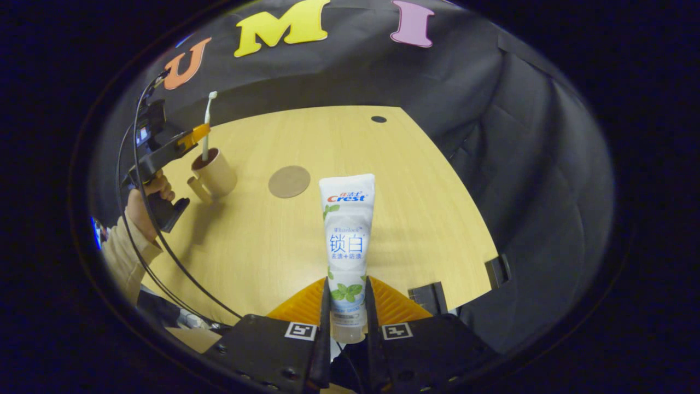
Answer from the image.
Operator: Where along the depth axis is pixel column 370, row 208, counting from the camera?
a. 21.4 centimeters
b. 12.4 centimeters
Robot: b. 12.4 centimeters
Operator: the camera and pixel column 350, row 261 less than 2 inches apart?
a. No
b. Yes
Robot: a. No
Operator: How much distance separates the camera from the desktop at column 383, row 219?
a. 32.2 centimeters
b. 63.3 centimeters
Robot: a. 32.2 centimeters
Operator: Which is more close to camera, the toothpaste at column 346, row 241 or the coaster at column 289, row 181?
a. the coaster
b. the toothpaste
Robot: b. the toothpaste
